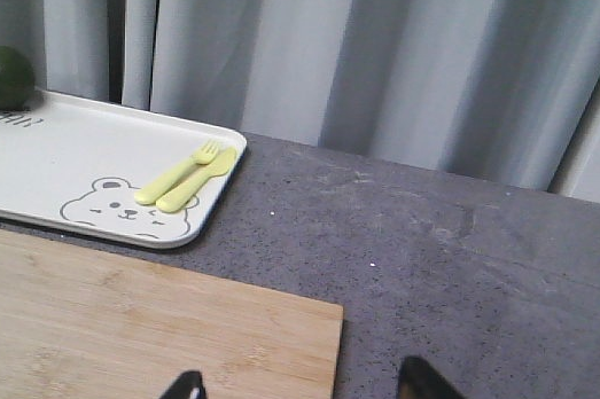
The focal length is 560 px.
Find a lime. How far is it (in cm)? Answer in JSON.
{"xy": [2, 75], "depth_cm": 62.2}
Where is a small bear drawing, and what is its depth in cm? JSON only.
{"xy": [107, 208], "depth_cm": 52.1}
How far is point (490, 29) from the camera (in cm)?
65.5
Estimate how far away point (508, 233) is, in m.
0.611
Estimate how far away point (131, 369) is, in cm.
35.2
